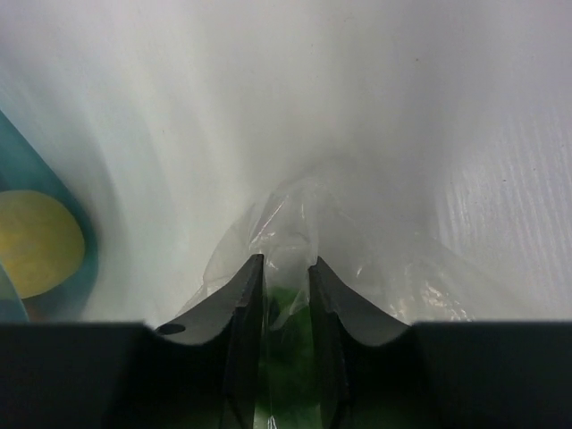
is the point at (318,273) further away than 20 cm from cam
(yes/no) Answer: No
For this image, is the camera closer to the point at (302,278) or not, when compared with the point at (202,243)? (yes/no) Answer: Yes
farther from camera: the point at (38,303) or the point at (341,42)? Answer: The point at (38,303)
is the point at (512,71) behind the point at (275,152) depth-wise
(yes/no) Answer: No
